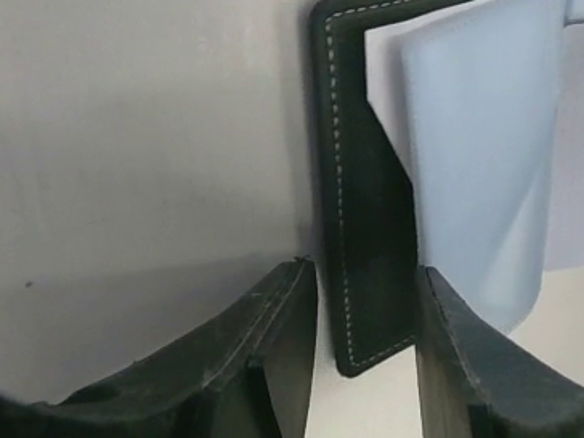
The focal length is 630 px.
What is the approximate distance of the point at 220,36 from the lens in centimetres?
12.0

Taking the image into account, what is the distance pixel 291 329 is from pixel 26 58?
6.3cm

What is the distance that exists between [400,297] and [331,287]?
0.02 metres

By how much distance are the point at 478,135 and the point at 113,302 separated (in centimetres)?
9.1

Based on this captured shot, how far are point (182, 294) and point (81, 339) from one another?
0.071ft

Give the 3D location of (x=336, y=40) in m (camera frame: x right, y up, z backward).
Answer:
(0.009, 0.036, -0.128)

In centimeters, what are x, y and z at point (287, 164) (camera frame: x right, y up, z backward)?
(-0.1, 1.2, -14.1)

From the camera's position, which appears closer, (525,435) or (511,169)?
(525,435)

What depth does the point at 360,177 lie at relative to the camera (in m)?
0.15

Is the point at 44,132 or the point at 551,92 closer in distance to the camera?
the point at 44,132

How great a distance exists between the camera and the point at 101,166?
0.12 metres

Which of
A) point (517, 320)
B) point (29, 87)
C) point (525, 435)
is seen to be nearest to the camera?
point (525, 435)

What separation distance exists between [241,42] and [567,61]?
9.4cm

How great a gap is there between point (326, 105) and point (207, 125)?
0.03 meters

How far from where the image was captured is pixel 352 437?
20.0cm

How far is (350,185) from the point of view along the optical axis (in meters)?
0.15

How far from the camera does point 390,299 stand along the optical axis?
0.17m

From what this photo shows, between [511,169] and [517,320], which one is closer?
[511,169]

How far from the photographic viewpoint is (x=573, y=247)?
194 mm

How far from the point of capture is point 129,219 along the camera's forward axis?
0.420 ft

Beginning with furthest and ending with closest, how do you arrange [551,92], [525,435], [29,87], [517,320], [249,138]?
[517,320]
[551,92]
[249,138]
[29,87]
[525,435]

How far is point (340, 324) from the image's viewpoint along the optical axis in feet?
0.53

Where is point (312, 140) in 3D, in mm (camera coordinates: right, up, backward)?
(5, 18, -141)
